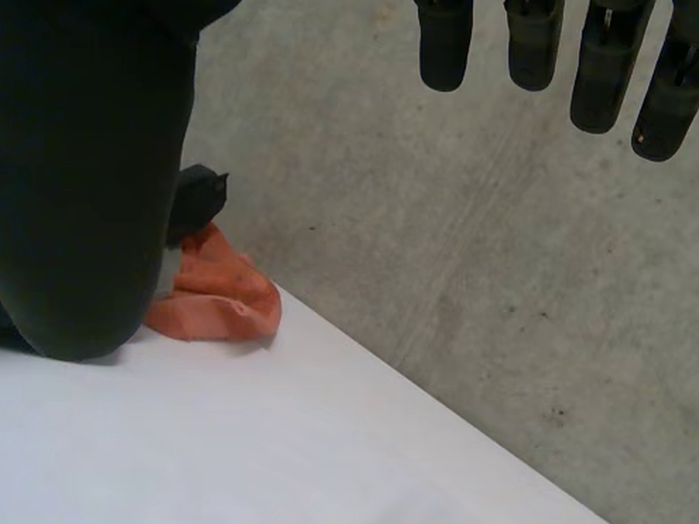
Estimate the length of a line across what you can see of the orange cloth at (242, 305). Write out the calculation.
Real size ~ 12.9 cm
Edges: (177, 273), (278, 323)
Size in pixels = sqrt((278 - 177)**2 + (323 - 273)**2) = 113 px
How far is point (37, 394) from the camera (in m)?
0.38
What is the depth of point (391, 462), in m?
0.53
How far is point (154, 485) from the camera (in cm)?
36.1
